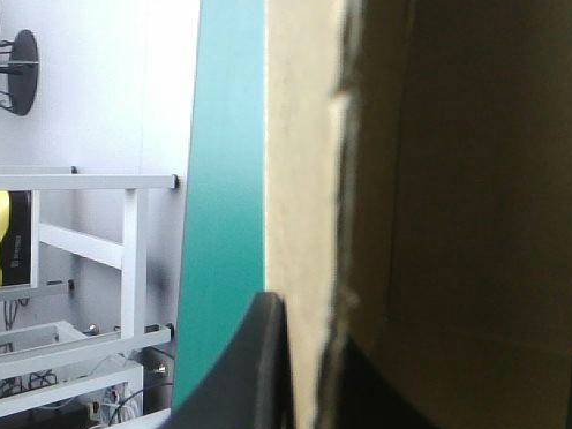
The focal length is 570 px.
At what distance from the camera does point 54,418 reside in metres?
2.097

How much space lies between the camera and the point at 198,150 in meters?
0.485

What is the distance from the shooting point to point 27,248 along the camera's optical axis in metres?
2.974

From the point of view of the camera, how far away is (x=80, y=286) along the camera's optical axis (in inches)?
105.17

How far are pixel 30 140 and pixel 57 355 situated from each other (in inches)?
59.29

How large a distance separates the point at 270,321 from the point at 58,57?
9.257ft

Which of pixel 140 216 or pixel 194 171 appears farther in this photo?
pixel 140 216

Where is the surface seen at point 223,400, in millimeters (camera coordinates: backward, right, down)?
(-79, -8, 25)

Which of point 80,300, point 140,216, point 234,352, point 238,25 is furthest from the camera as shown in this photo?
point 80,300

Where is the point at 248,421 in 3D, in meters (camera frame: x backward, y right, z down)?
(-0.073, -0.005, 0.026)

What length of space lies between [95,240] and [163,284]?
0.418 m

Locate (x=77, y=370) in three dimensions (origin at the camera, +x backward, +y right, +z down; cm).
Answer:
(-218.5, -77.8, 58.3)

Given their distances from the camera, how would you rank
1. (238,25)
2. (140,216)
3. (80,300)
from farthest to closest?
(80,300) > (140,216) > (238,25)

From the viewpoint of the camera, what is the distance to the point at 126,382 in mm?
2138

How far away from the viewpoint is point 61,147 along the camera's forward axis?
8.681 feet

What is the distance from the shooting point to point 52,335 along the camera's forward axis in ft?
9.147

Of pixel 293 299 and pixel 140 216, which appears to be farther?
pixel 140 216

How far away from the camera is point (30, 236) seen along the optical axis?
9.638 ft

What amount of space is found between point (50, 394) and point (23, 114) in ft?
5.323

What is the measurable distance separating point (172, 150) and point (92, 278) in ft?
2.950

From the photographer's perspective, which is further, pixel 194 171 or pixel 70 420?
pixel 70 420

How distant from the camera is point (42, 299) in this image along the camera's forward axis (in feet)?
9.888

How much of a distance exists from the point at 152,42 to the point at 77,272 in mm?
1212
